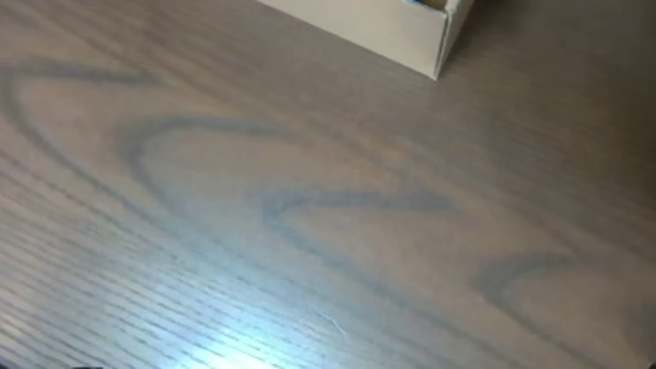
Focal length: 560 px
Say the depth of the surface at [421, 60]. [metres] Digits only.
0.313
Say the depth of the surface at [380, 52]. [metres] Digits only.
0.338
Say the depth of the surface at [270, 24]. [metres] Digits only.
0.353
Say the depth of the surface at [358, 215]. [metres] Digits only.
0.335
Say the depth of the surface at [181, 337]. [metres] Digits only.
0.341
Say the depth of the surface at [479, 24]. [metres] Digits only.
0.337
